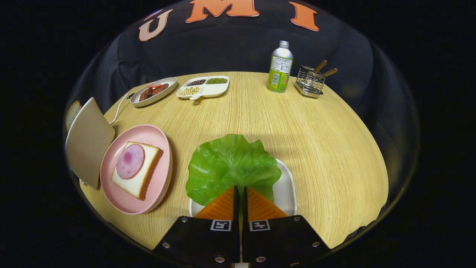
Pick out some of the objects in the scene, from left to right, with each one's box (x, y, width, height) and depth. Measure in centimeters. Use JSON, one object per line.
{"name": "white divided plate", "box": [176, 76, 54, 23], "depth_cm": 32.5}
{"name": "white divided plate", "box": [189, 159, 108, 58], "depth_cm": 14.6}
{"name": "green bottle", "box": [267, 41, 26, 52], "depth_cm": 24.9}
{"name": "metal wire basket", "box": [295, 66, 31, 32], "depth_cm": 31.8}

